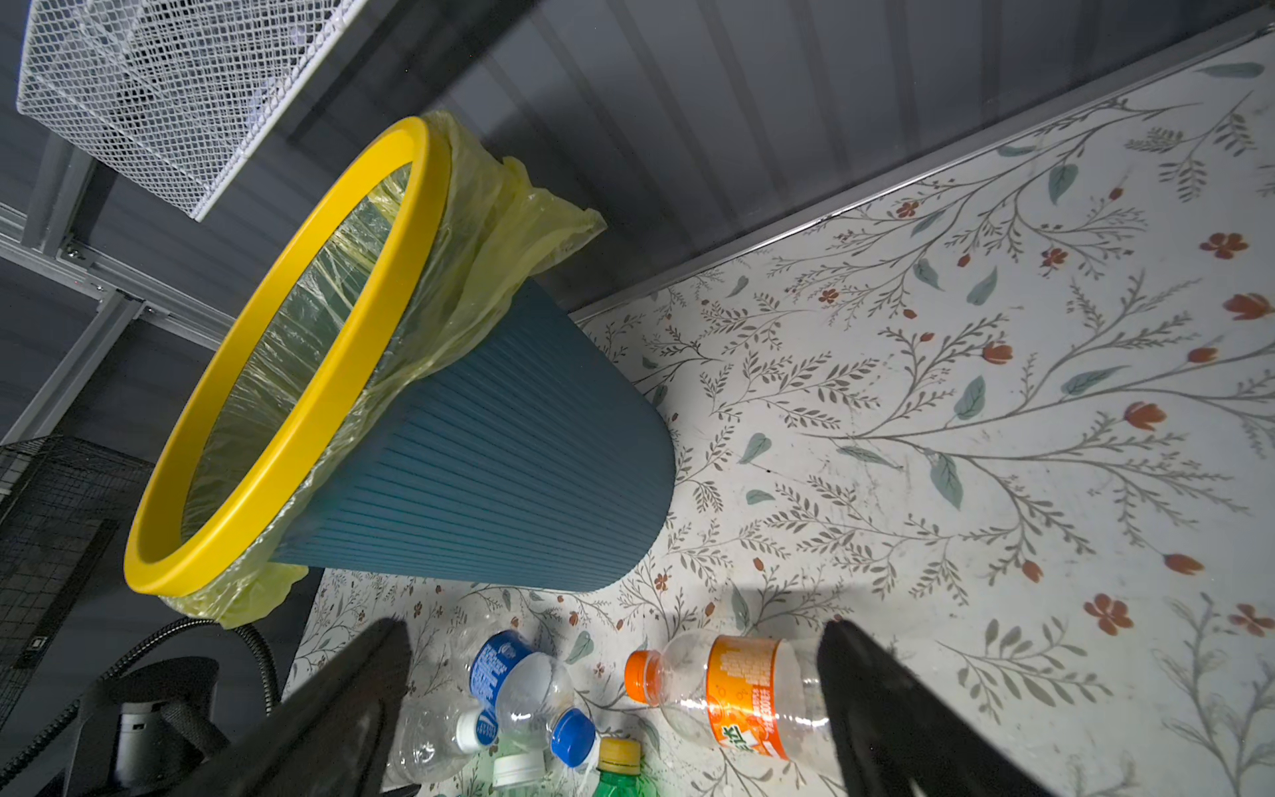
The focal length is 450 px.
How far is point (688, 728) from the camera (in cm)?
27.4
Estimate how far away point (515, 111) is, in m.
0.412
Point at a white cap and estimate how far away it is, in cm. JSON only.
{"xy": [520, 768], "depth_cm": 34.3}
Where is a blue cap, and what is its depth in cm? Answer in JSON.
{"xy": [573, 732], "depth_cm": 32.7}
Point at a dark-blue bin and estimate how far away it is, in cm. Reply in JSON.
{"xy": [507, 479], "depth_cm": 25.7}
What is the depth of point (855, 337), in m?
0.364
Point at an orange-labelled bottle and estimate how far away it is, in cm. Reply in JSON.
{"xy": [737, 693], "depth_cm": 25.8}
